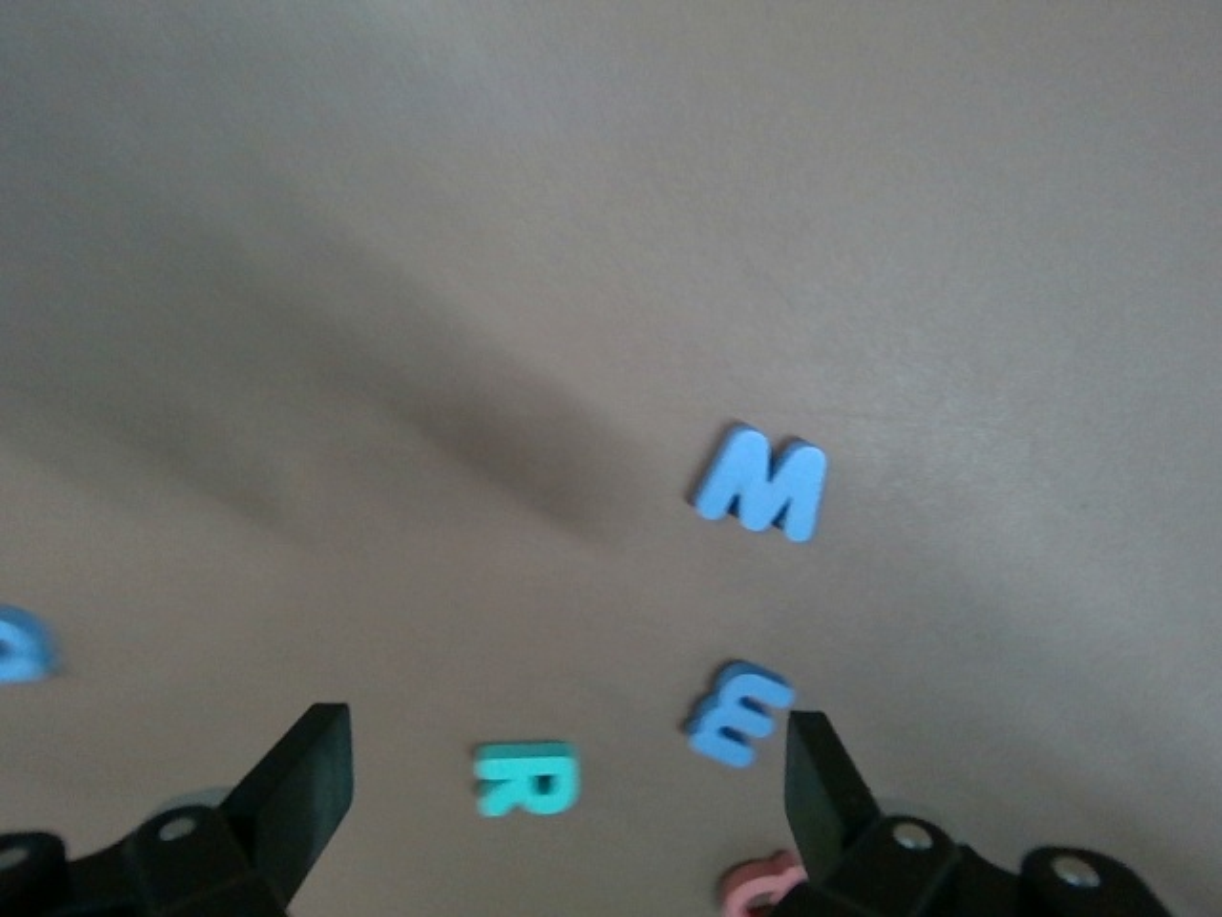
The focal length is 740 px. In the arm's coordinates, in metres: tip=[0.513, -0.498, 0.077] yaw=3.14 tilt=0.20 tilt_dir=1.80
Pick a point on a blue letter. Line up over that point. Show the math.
Blue letter: pixel (766, 495)
Going straight down, the gripper lands at: (573, 582)
Gap right in the image ≈ 0.061 m
Gap up in the image ≈ 0.031 m
Image right, in the arm's axes = (cos(yaw), sin(yaw)) = (cos(3.14), sin(3.14)) = (-1.000, 0.002)
Image up, in the arm's axes = (-sin(yaw), cos(yaw)) = (-0.002, -1.000)
Move = gap right × image right + gap up × image up = 0.061 × (-1.000, 0.002) + 0.031 × (-0.002, -1.000) = (-0.061, -0.031) m
New position = tip + move = (0.513, -0.498) + (-0.061, -0.031) = (0.452, -0.529) m
Length of the move = √((-0.061)² + (-0.031)²) = 0.068 m
Lined up before moving (within 0.02 m)? 0.068 ≥ 0.02, so no
